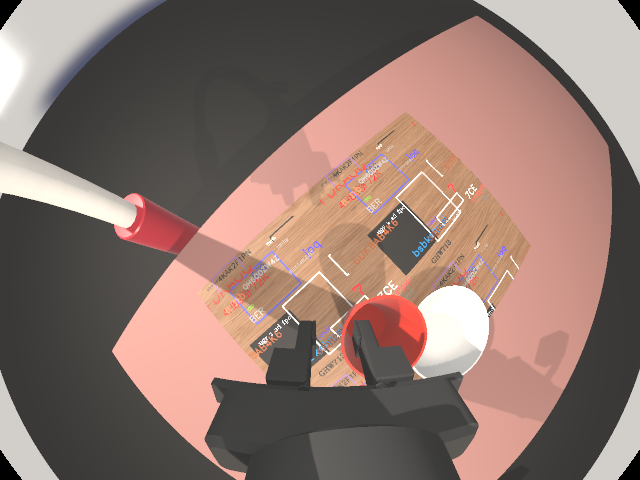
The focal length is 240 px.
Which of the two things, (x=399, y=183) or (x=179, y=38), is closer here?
(x=399, y=183)

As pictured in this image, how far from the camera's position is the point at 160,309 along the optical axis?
0.327 meters

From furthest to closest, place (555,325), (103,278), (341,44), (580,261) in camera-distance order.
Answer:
1. (341,44)
2. (103,278)
3. (580,261)
4. (555,325)

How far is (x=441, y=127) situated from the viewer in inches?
15.46

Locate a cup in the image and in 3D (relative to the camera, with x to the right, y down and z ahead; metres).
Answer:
(386, 327), at (0.094, 0.124, 0.313)

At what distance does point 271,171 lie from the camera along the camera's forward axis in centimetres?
37.2

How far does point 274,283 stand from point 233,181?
859 mm

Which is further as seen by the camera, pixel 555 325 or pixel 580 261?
pixel 580 261

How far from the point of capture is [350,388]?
93 millimetres

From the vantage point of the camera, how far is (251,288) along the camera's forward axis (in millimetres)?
335

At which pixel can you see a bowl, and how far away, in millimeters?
(452, 331), 315 millimeters

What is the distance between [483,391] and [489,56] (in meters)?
0.921

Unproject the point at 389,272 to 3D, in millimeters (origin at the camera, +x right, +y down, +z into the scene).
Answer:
(103, 48, 339)

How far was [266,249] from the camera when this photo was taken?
0.346 metres

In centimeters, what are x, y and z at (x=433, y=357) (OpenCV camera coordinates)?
(17.5, 18.1, 30.7)

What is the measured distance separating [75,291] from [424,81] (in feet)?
6.616

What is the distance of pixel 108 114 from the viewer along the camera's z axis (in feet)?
3.944

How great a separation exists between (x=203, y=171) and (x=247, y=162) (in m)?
0.237

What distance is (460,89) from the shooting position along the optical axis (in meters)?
0.420
